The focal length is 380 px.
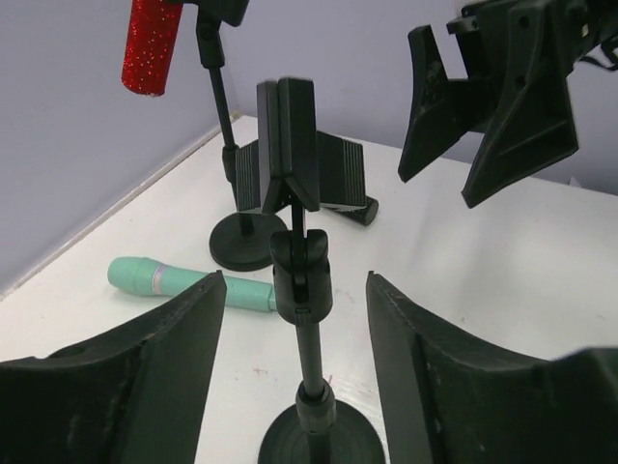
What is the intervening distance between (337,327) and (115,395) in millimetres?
370

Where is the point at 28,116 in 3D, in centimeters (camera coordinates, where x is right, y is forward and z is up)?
(-35.4, 46.7, 15.0)

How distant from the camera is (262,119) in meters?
0.095

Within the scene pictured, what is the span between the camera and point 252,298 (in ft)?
1.402

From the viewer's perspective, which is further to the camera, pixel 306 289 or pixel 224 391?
pixel 224 391

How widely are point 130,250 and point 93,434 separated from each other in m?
0.512

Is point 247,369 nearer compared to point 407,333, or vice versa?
point 407,333

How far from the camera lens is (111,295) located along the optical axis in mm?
471

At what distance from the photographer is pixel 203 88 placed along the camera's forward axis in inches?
28.80

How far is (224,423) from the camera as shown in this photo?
1.163 feet

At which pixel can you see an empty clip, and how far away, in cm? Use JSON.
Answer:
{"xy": [288, 145], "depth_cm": 9.3}

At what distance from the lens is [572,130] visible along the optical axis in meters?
0.242

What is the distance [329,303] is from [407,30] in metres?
0.586

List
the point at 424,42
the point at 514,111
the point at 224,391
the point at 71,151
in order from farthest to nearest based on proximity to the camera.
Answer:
the point at 71,151 > the point at 224,391 > the point at 424,42 > the point at 514,111

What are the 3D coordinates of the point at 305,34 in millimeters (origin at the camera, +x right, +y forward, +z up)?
(-11, 674, 363)

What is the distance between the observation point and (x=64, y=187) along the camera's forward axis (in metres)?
0.532

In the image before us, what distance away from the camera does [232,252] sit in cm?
49.6

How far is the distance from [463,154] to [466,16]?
432mm
